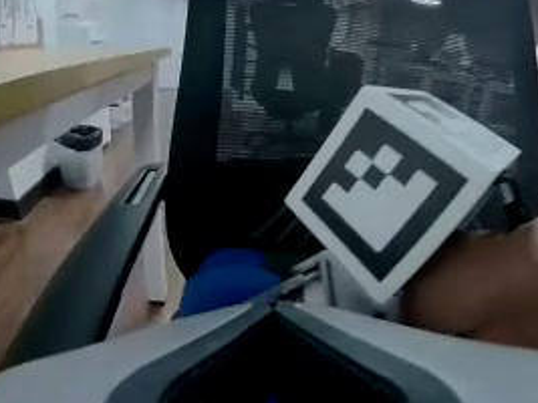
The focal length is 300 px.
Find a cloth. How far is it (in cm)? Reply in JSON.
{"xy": [218, 283], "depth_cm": 22.6}
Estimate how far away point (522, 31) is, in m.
0.336
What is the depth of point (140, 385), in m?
0.059
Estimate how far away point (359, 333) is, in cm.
8.2
